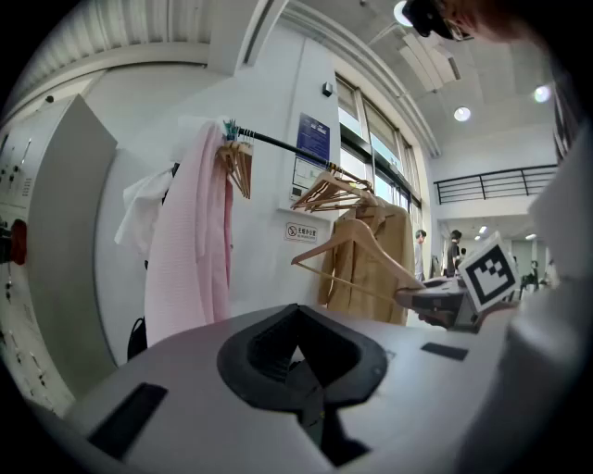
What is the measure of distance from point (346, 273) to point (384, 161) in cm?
251.6

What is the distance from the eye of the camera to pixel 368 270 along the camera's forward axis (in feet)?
2.200

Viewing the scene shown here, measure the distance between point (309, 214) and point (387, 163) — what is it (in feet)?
7.889

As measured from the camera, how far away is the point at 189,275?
17.6 cm

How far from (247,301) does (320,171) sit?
1.003 metres

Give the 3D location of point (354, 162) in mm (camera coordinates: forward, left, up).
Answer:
(1810, -837, 1076)

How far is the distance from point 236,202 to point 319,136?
856 mm

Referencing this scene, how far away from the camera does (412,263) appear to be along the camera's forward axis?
53.0 centimetres

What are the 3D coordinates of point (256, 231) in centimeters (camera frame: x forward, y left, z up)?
(79.2, 23.5, 2.6)

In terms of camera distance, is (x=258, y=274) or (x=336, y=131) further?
(x=336, y=131)

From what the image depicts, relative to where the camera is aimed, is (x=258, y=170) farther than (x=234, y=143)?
Yes

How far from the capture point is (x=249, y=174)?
1.826 ft

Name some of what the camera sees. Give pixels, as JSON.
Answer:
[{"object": "hanger", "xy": [356, 230]}]

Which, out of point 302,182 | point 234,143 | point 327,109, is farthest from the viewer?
point 327,109

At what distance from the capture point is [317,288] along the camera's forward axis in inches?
39.08

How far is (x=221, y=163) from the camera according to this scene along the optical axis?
0.315 meters

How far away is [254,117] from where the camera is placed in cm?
76.6

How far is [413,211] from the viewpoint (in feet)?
9.994
